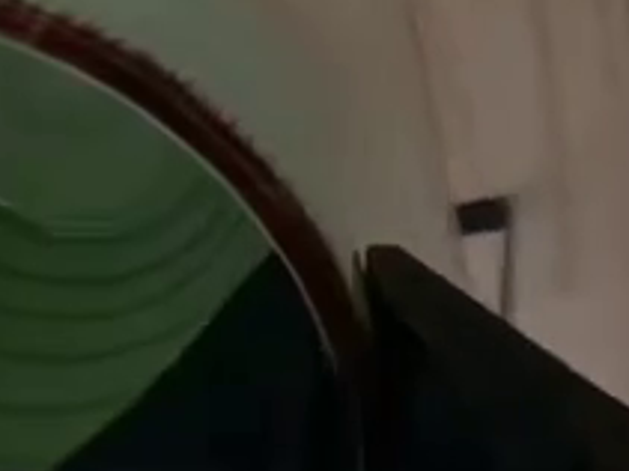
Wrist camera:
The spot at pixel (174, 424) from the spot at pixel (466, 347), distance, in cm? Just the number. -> 2.7
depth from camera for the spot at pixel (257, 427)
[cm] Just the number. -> 6.7
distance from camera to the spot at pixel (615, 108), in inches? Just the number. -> 12.3
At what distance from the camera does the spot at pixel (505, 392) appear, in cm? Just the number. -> 7.3
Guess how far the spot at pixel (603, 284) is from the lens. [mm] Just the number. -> 333
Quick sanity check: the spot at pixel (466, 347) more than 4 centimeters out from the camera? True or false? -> True
